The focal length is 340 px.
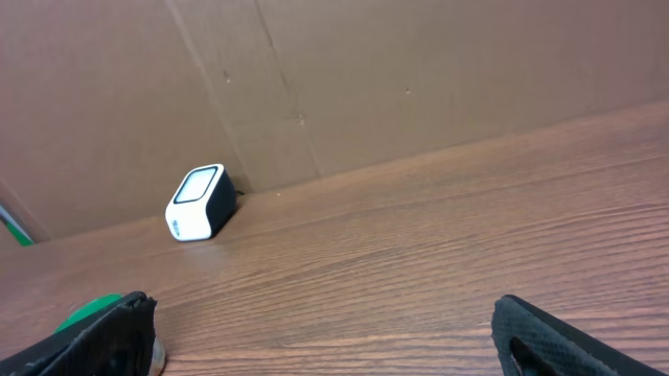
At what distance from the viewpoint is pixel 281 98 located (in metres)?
0.607

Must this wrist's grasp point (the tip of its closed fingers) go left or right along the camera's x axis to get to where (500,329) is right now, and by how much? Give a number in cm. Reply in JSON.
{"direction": "right", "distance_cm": 4.6}

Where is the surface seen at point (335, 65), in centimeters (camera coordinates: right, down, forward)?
(0.6, -20.3, 56.7)

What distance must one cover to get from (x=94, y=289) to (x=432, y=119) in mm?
627

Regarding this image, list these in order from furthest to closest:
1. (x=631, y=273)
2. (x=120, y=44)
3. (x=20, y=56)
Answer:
(x=20, y=56), (x=120, y=44), (x=631, y=273)

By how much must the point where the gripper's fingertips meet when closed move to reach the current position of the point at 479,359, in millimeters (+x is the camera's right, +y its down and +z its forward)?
(113, 98, 162)

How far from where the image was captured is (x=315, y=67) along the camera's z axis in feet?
1.881

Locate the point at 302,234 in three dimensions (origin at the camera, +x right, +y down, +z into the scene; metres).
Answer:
(-0.042, 0.070, 0.498)

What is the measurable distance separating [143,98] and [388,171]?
19.06 inches

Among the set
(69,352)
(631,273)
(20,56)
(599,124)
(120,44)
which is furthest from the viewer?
(20,56)

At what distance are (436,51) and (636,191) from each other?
32.4 cm

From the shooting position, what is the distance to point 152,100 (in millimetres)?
646

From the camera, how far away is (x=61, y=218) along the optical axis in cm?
85.0

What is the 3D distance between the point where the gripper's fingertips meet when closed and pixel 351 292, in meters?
0.280

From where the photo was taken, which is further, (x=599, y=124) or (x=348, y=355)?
(x=599, y=124)

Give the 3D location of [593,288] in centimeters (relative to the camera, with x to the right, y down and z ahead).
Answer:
(21.8, 8.5, 28.0)

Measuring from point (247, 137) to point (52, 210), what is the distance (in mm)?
588

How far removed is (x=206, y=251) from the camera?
544 millimetres

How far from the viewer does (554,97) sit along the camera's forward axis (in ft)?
1.783

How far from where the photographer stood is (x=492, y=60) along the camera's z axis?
0.530 m

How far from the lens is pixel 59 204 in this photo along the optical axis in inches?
32.50

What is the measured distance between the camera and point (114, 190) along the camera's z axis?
774mm

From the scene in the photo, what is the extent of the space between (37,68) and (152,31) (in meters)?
0.272

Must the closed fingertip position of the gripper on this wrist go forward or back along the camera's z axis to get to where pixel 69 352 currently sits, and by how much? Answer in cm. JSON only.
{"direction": "back", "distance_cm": 3.0}

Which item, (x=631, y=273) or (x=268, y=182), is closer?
(x=631, y=273)

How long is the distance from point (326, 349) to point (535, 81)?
51.1cm
